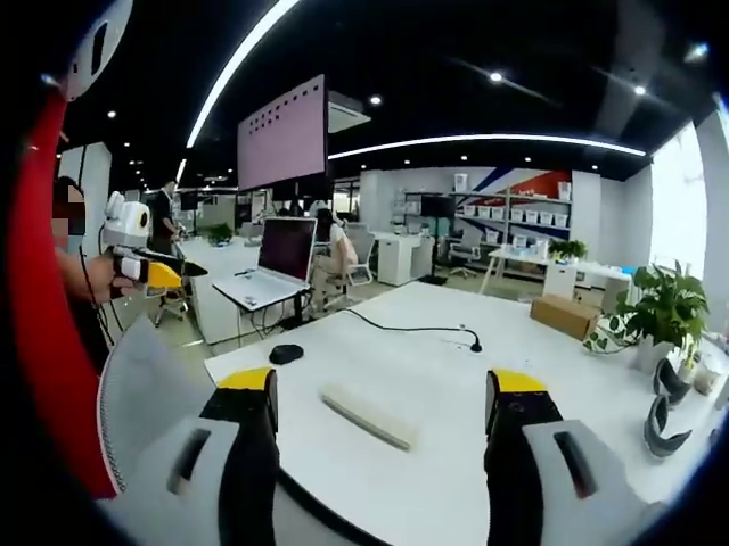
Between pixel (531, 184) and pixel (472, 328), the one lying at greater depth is pixel (531, 184).
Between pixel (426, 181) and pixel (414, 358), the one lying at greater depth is pixel (426, 181).
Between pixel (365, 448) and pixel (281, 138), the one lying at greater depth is pixel (281, 138).
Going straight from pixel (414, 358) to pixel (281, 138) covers 84.9 centimetres.
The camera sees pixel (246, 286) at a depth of 81.2 centimetres.
